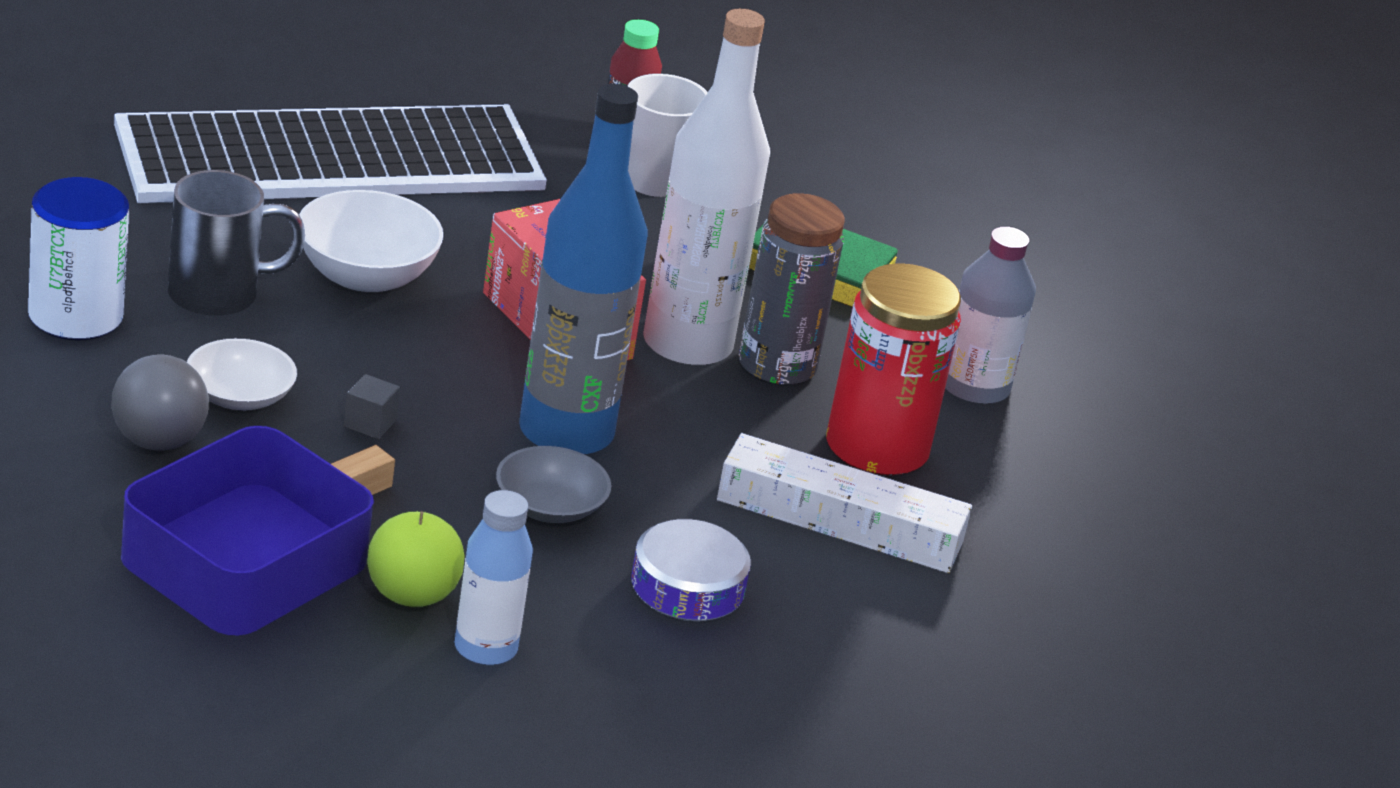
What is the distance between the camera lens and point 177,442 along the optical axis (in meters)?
2.322

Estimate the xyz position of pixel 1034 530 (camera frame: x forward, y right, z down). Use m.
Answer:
(2.430, 0.261, 0.107)

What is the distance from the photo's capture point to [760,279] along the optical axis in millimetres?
2500

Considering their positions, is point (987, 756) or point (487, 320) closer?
point (987, 756)

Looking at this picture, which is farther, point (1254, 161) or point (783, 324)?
point (1254, 161)

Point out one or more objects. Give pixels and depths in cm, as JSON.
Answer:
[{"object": "bowl", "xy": [555, 482], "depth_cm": 238.0}, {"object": "bottle", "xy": [495, 581], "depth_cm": 215.6}]

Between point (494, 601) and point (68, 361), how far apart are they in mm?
466

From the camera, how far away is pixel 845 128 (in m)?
2.918

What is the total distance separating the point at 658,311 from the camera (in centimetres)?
254.0

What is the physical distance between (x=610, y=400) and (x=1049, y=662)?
1.300ft

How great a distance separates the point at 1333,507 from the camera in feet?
8.264

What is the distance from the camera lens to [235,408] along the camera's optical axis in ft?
7.828

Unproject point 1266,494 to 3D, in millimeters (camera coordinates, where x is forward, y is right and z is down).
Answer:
(2520, 459, 81)

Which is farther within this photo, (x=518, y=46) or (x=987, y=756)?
(x=518, y=46)

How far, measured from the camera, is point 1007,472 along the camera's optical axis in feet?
8.171

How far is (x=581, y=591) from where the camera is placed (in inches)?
89.84

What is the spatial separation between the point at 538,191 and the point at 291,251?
29.2 cm

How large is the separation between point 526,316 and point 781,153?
1.371 feet
